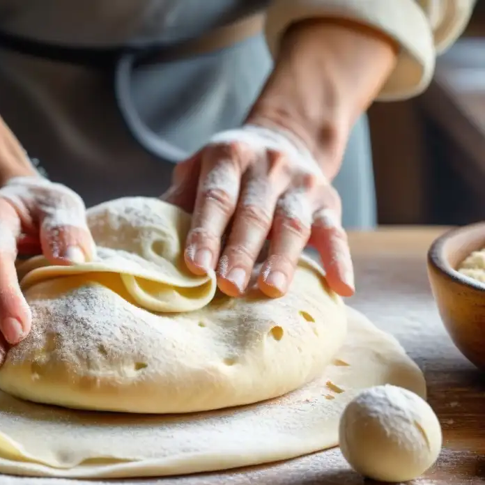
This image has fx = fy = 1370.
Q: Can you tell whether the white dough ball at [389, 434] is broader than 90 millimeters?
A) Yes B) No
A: B
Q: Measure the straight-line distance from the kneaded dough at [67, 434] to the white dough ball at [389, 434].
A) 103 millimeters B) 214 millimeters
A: B
